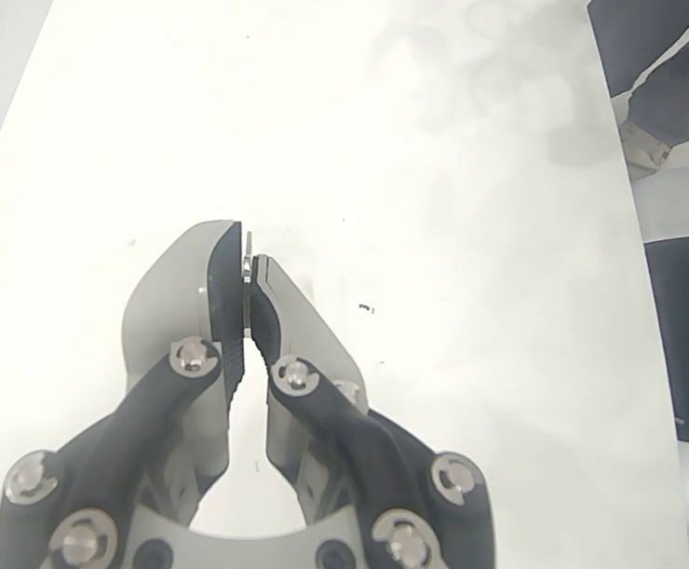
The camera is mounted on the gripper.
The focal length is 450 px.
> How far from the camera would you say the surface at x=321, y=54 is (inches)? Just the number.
17.5
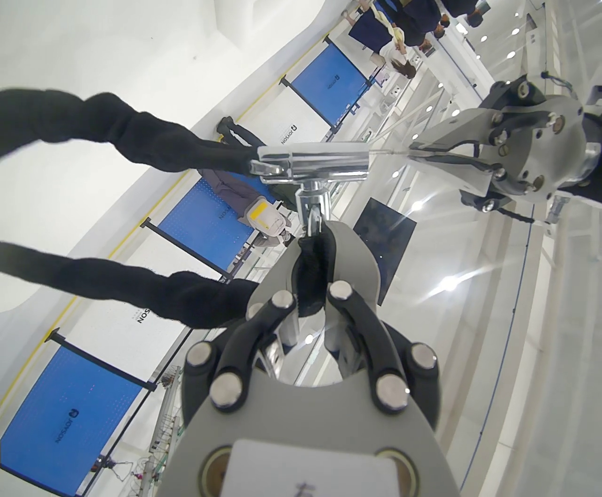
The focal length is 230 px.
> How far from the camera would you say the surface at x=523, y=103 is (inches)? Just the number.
5.0
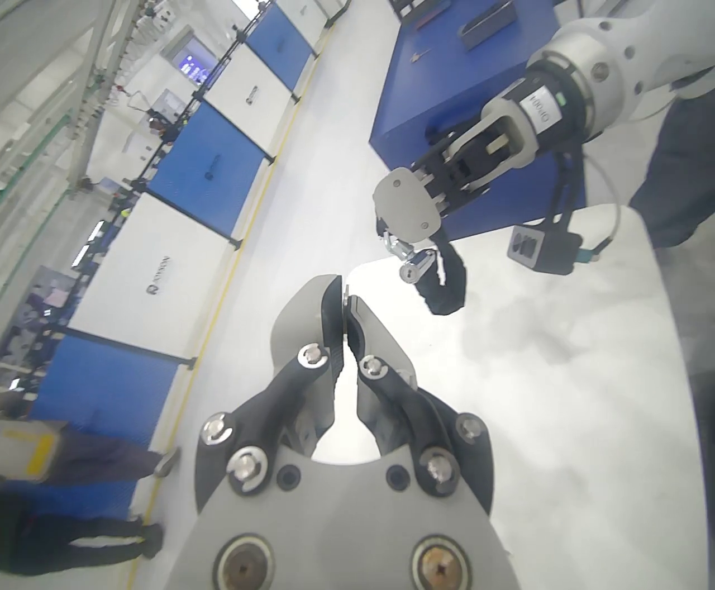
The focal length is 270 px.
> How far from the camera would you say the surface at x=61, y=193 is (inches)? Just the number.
149.1
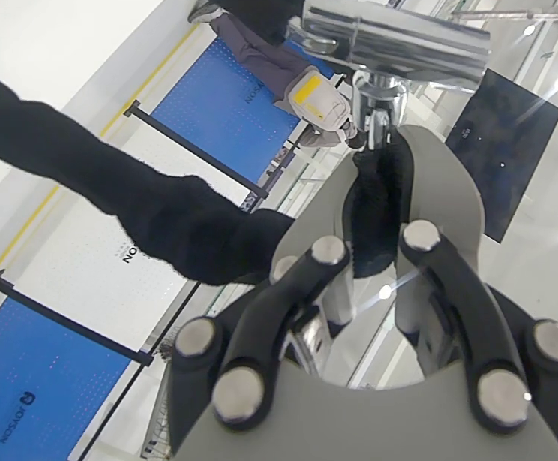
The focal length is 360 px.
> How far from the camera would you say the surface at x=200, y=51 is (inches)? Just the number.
112.0
